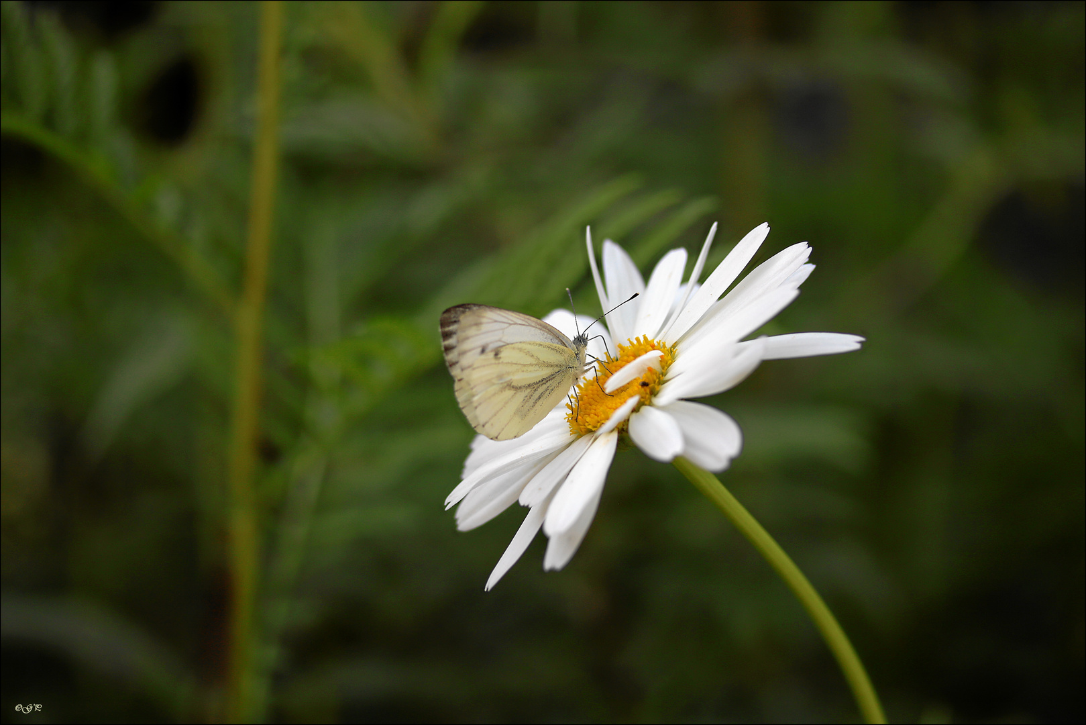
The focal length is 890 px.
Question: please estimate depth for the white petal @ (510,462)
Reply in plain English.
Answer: That's 0.127 m.

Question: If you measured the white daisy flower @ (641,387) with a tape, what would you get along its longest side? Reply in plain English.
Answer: Maybe 0.064 m.

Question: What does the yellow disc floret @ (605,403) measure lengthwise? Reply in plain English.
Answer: Approximately 0.020 m.

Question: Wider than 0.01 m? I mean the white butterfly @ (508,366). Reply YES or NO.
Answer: YES.

